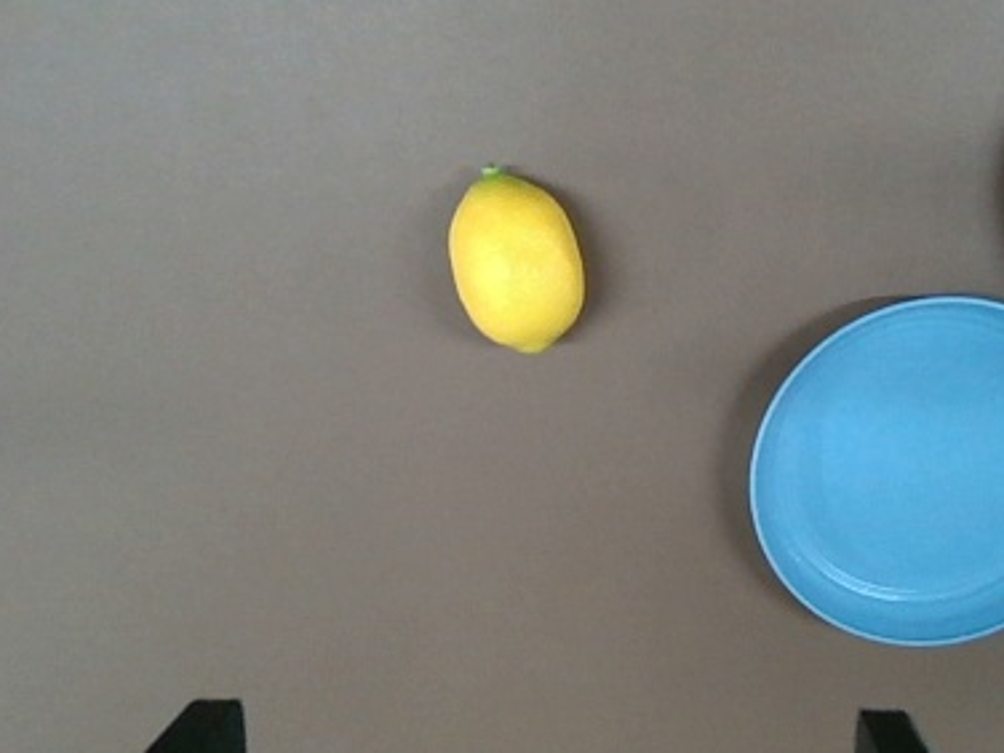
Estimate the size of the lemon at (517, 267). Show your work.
Physical size ~ 9.2 cm
Edges: (497, 168), (534, 351)
Size in the image = sqrt((534 - 497)**2 + (351 - 168)**2) = 187 px
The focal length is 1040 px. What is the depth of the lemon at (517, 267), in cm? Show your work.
Distance from the camera = focal length * physical size / size in the image = 1040 * 9.2 / 187 = 51.2 cm
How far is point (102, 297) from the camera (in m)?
0.553
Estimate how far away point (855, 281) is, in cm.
54.8
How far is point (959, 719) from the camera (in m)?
0.618
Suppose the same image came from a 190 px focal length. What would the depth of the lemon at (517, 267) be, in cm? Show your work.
Distance from the camera = focal length * physical size / size in the image = 190 * 9.2 / 187 = 9.3 cm
